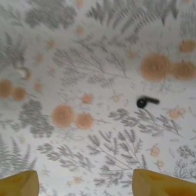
Prompt: Does the earbud at (146, 101) lie closer than 130 millimetres to the tips of the claw?
1: No
2: Yes
Response: 1

